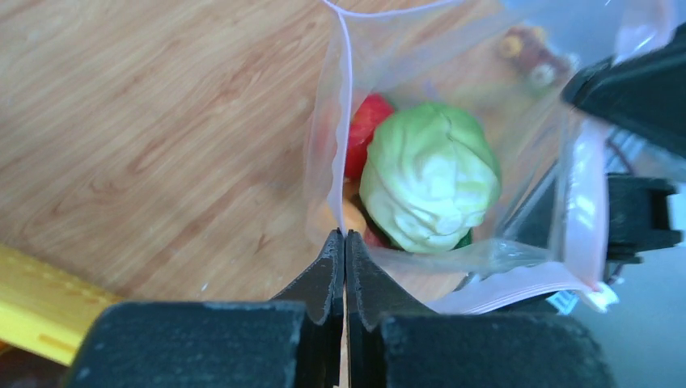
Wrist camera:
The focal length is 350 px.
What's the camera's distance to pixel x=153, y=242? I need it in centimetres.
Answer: 37.0
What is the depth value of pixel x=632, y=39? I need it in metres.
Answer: 0.125
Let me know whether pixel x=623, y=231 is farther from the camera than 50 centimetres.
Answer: No
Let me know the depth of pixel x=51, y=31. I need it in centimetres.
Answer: 39.5
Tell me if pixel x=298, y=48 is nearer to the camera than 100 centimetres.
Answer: Yes
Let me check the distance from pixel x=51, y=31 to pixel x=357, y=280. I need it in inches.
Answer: 19.9
